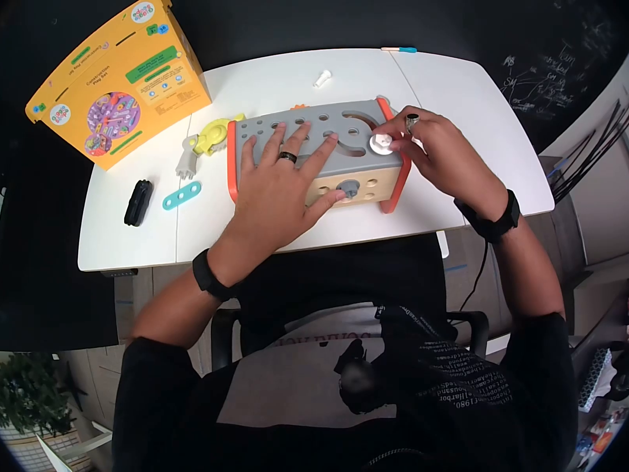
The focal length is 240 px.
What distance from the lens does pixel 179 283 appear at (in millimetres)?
265

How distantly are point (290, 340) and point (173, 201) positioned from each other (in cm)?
39.1

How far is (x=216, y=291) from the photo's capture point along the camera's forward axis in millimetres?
272

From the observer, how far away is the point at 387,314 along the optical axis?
1.129 feet

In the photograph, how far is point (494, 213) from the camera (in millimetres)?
211

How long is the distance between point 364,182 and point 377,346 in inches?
8.62

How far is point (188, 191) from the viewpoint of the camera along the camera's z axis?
476 millimetres

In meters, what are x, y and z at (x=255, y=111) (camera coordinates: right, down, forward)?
(-0.144, -0.305, 0.526)

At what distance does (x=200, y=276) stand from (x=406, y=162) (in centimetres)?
30.3

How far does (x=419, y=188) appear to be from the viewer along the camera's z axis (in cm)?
43.9

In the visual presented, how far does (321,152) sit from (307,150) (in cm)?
2.7

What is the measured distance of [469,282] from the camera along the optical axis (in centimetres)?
105.6

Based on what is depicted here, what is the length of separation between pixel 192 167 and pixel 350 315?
0.443 metres

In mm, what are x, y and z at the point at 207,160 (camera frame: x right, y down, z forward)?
(-244, -171, 493)

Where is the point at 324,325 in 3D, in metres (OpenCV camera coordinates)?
(0.015, 0.128, 0.329)

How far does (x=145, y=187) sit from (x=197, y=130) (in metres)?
0.197

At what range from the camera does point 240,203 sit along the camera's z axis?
275 mm

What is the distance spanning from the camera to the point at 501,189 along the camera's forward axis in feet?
0.697
